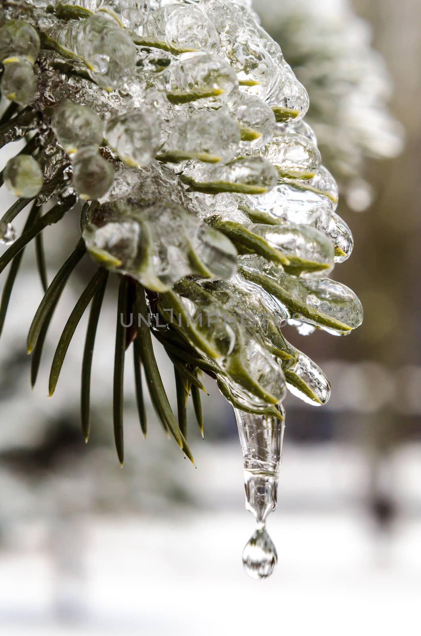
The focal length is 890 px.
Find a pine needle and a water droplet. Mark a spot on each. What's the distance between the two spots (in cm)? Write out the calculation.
Pine needle: pixel (120, 366), depth ≈ 8.1 cm
Water droplet: pixel (259, 555), depth ≈ 8.3 cm
Offset across the image ≈ 2.2 cm
Depth offset = 8.3 − 8.1 = 0.2 cm
Straight-line distance = √(offset across the image² + depth offset²) = √(2.2² + 0.2²) = 2.2 cm
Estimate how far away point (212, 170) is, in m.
0.073
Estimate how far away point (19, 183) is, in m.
0.066
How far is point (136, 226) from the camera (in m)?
0.065
